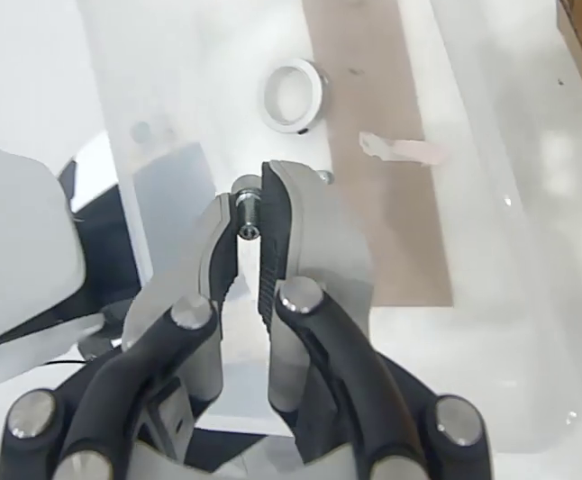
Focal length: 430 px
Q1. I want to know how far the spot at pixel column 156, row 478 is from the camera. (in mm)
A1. It's roughly 63 millimeters from the lens.

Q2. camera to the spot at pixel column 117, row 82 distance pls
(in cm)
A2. Somewhere near 25.2 centimeters.

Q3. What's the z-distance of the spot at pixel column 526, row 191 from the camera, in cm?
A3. 24.1 centimeters or so.

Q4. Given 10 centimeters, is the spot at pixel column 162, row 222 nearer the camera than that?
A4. No

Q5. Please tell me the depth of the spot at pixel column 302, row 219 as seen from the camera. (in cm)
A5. Somewhere near 10.6 centimeters.

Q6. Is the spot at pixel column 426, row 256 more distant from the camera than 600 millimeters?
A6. No

